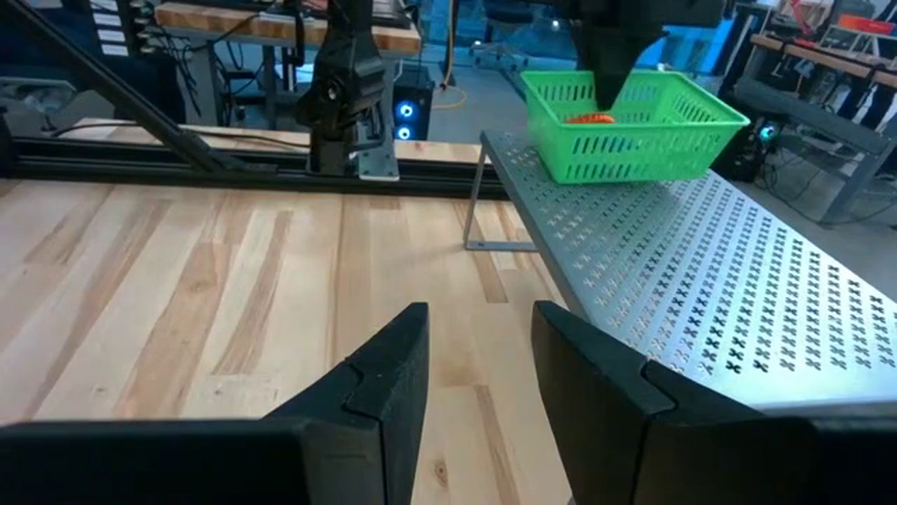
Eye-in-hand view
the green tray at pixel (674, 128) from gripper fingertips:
30.8 centimetres
